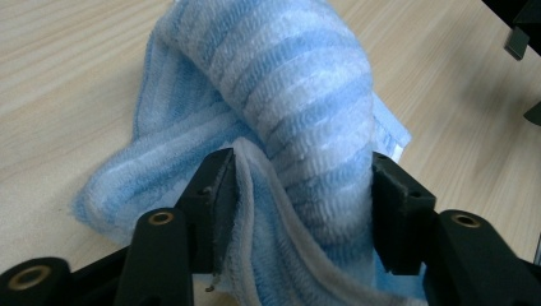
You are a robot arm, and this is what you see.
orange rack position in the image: no orange rack in this image
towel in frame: yes
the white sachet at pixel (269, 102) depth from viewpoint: not in view
